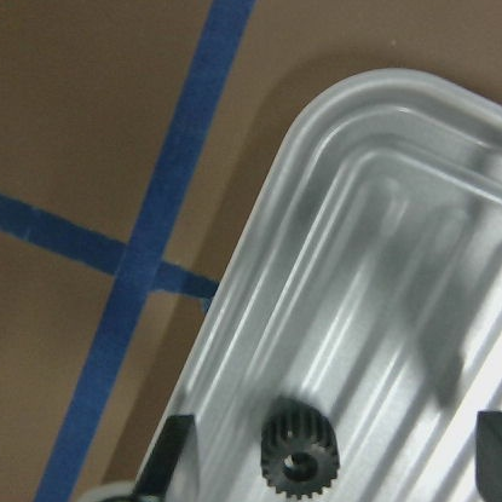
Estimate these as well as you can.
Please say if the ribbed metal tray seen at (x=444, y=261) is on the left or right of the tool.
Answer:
Right!
